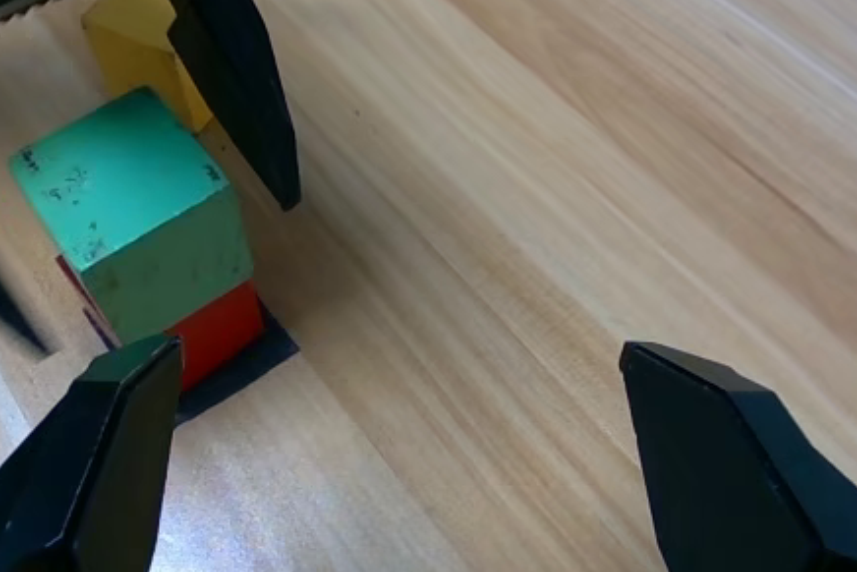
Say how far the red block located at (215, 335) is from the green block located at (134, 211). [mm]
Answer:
57 millimetres
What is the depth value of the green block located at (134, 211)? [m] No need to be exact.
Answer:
0.18 metres
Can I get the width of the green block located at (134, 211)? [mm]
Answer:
43 millimetres
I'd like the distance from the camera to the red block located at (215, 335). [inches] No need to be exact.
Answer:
9 inches
